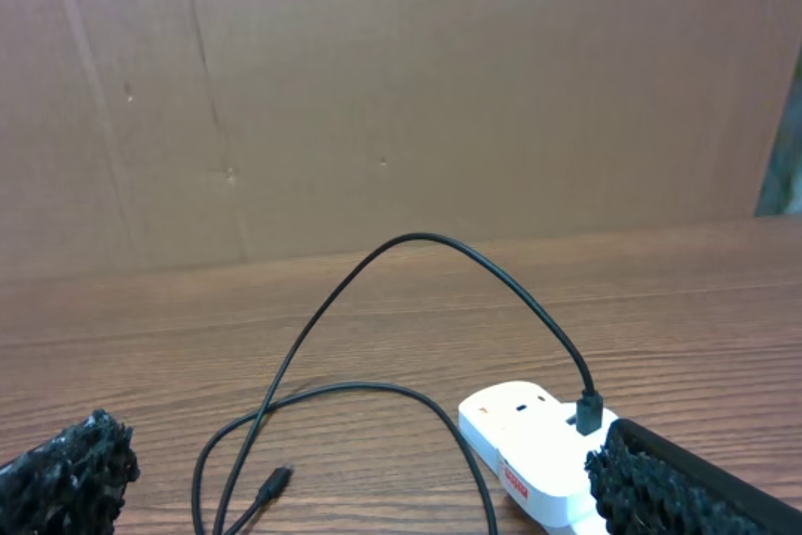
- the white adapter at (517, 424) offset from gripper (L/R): 3 inches right
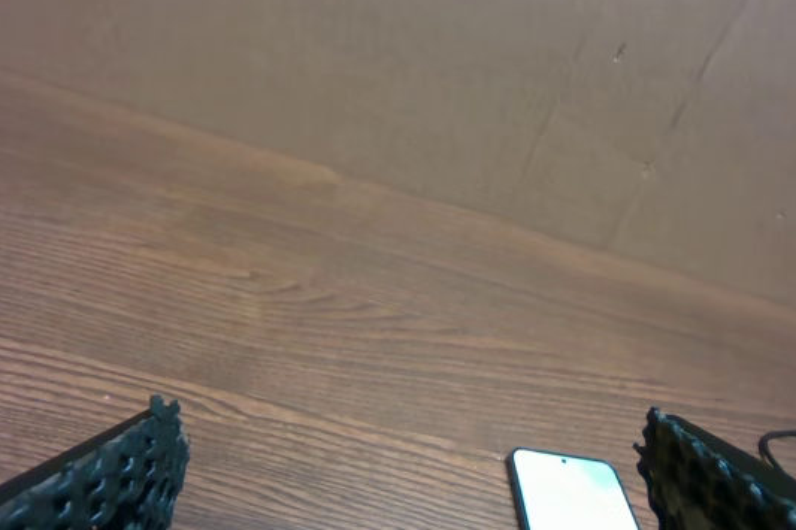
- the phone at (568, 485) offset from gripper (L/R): 4 inches right
